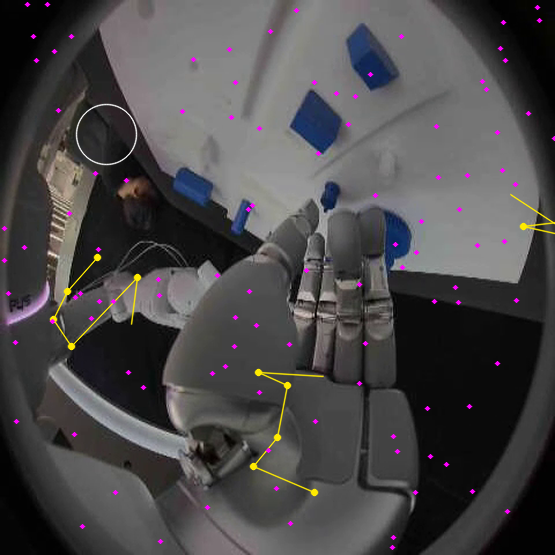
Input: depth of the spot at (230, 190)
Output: The depth is 0.207 meters.
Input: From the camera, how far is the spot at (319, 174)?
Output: Somewhere near 0.112 meters.
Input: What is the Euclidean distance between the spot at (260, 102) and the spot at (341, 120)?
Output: Somewhere around 0.053 meters.
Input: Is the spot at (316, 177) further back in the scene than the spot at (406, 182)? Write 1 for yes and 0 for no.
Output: 1
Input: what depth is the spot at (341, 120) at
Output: 0.064 meters, roughly.
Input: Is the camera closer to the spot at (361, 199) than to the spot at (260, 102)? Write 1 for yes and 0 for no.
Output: 0
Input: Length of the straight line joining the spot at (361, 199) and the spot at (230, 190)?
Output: approx 0.175 meters
